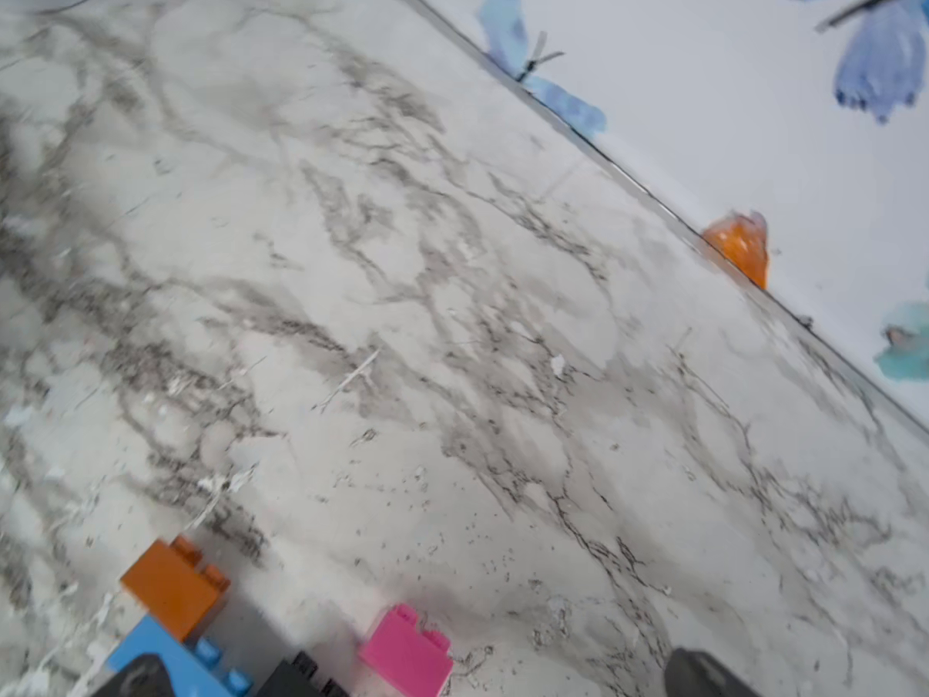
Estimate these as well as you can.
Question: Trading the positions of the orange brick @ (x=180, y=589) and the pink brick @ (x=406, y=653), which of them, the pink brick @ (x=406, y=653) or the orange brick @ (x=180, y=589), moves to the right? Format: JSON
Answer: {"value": "the orange brick"}

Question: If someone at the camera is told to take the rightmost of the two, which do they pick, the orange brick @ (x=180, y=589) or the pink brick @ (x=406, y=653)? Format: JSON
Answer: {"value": "the pink brick"}

